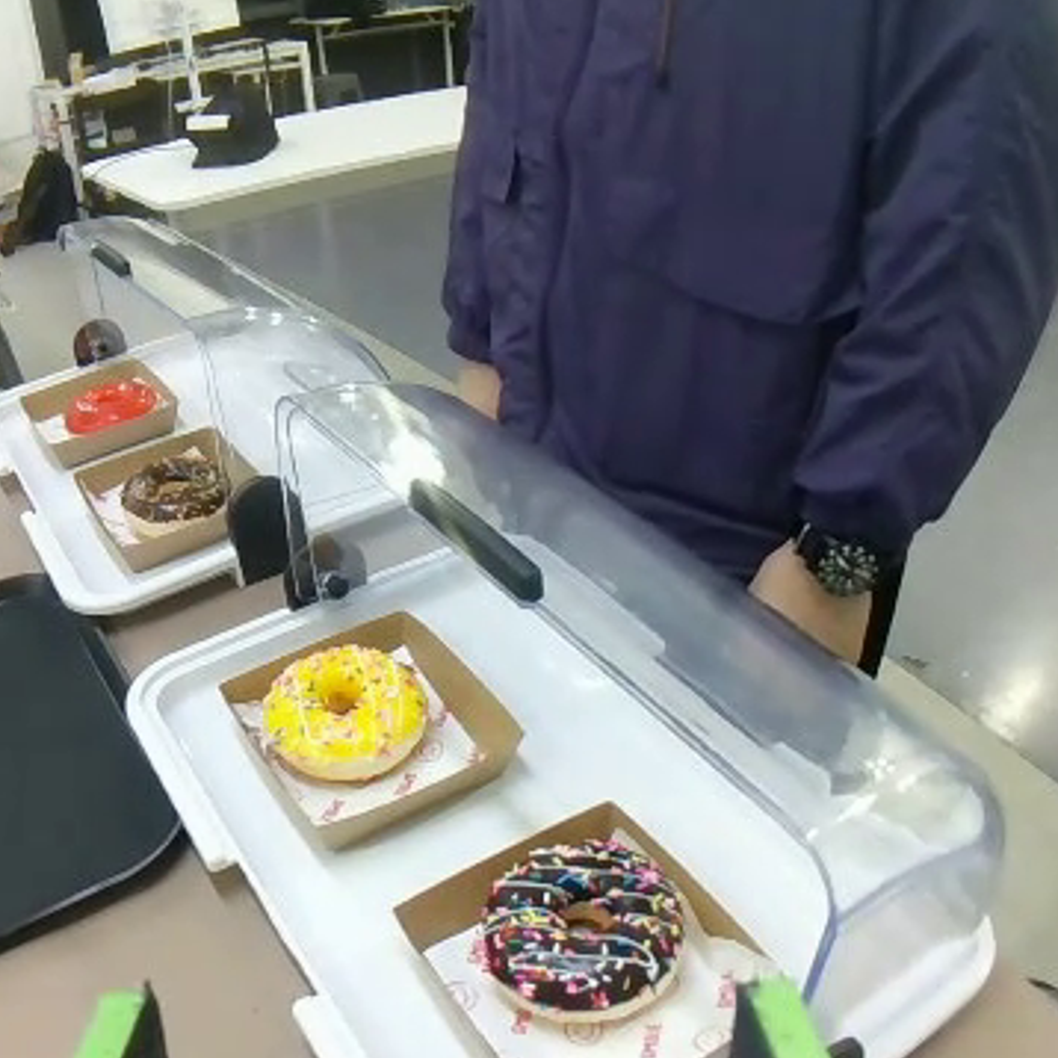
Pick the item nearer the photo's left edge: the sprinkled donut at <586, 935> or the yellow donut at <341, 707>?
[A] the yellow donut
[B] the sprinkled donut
A

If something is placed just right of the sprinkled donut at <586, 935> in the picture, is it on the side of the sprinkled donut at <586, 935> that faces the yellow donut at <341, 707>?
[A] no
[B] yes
A

